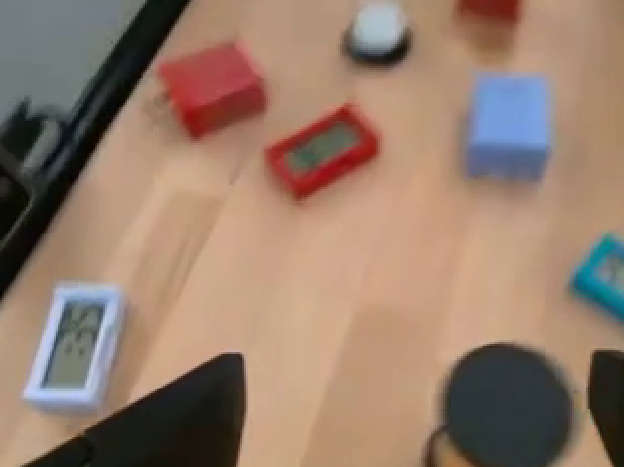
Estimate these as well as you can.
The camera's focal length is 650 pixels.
In image terms, the vertical direction the lavender cube located at 507,122 must move to reach the white flat block located at 74,342 is down.
to get centred horizontally in the frame, the white flat block located at 74,342 needs to go right.
The side of the image the lavender cube located at 507,122 must move toward to reach the white flat block located at 74,342 is the left.
